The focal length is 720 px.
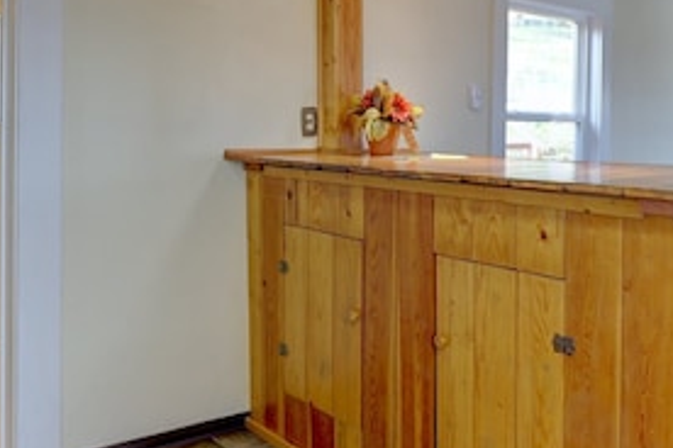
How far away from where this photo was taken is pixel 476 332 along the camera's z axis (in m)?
2.03

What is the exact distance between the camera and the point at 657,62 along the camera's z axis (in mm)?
4807

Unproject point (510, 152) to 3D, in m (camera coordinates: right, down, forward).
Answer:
(0.99, -0.43, 4.16)

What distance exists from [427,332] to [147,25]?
144 cm

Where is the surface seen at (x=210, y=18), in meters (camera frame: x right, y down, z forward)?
(-0.49, -0.80, 2.66)

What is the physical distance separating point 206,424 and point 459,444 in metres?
1.16

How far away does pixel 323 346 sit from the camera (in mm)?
2580

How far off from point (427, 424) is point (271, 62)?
59.1 inches

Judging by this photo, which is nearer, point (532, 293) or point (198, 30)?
point (532, 293)

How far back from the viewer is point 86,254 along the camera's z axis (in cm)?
248

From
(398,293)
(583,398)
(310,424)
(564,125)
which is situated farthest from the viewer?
(564,125)

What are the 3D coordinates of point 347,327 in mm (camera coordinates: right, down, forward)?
(31, 333, 2461)

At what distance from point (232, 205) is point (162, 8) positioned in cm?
82

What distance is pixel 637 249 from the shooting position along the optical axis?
1.65 m

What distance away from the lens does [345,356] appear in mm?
2489

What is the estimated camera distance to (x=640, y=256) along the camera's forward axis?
1645 millimetres

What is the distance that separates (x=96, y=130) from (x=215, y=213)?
1.92ft

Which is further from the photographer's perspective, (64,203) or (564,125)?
(564,125)

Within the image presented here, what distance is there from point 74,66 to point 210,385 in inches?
52.6

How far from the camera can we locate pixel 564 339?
182cm

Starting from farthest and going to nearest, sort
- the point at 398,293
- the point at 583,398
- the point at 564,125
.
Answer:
1. the point at 564,125
2. the point at 398,293
3. the point at 583,398

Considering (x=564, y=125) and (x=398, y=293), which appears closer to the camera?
(x=398, y=293)

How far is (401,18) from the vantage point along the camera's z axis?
10.8 ft
